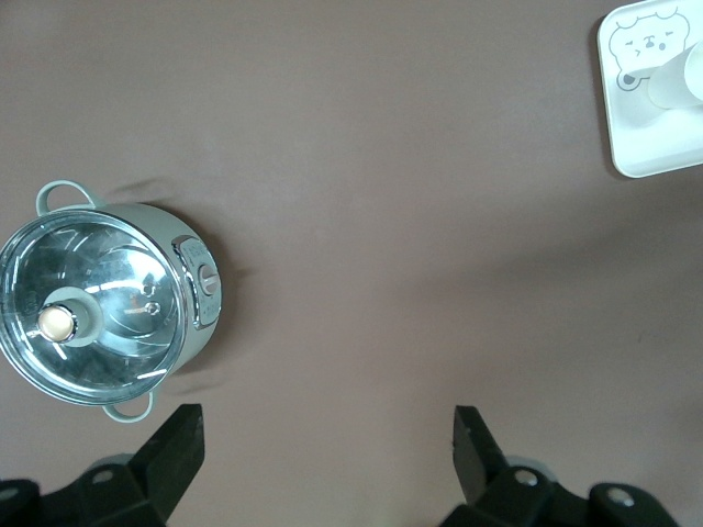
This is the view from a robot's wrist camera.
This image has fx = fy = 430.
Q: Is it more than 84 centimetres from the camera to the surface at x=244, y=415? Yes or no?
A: No
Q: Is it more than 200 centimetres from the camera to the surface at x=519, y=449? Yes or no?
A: No
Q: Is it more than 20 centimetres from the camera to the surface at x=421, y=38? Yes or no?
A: Yes
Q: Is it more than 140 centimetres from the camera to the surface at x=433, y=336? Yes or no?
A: No
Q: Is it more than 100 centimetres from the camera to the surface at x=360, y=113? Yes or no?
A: No
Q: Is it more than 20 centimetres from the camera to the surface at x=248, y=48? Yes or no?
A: Yes
